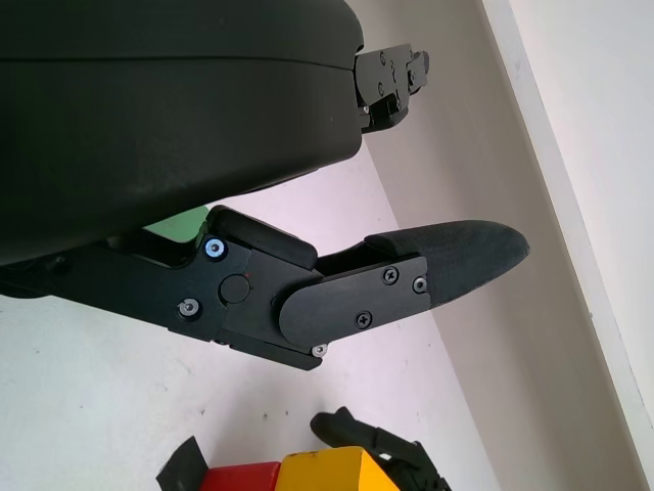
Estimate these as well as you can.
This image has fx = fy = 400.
Query: what is distance of the point at (613, 223) to the camera
Result: ~481mm
Query: Which of these is closer to the viewer: the point at (554, 433) or the point at (217, 419)?
Result: the point at (217, 419)
Query: What distance is the point at (164, 414) from the camera at?
Result: ~200mm
Query: Find the distance between the point at (392, 192) and the point at (554, 433).
Result: ~432mm
Query: Quick check: how far is the point at (613, 223) from the point at (56, 461)?
Result: ~569mm
Query: How far away from the viewer does the point at (56, 461) sit?
Result: ~155mm
Query: Tell me the distance from the camera to the point at (392, 192).
Result: ~573mm
Query: How far is the point at (543, 320) away from the point at (164, 414)?
Result: ~515mm
